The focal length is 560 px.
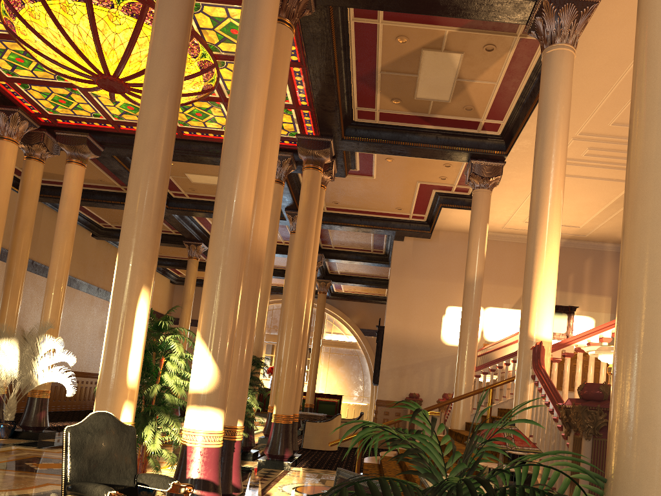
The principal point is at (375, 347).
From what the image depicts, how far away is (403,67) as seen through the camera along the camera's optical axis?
825cm

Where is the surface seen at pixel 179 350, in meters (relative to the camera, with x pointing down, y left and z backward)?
(0.02, 1.97, -5.68)

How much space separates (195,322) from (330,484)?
809 inches

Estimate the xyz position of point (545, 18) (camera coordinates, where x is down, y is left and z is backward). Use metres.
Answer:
(-3.64, -1.84, -6.20)

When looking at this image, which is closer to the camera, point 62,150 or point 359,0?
point 359,0

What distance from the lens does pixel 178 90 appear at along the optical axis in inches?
211

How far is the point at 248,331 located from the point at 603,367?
3.80 m

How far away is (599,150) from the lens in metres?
10.4

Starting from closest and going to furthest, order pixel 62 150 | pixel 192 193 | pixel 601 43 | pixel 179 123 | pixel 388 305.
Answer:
pixel 601 43 → pixel 179 123 → pixel 62 150 → pixel 192 193 → pixel 388 305

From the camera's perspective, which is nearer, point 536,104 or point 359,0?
point 359,0

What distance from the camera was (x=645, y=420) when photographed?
163cm

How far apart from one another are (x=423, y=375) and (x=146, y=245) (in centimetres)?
1132

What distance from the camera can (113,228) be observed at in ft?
61.5

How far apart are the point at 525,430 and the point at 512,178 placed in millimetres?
7839

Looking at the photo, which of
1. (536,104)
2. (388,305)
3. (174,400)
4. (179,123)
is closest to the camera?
(174,400)

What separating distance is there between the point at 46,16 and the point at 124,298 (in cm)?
493

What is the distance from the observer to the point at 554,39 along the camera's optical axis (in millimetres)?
6206

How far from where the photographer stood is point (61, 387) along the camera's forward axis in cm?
1814

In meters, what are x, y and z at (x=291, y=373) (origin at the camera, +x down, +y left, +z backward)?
(0.45, 1.45, -9.79)

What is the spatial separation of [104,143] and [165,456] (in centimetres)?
839

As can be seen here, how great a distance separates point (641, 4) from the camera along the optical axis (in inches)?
73.5

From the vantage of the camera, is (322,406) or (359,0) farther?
(322,406)

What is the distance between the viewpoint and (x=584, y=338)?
236 inches
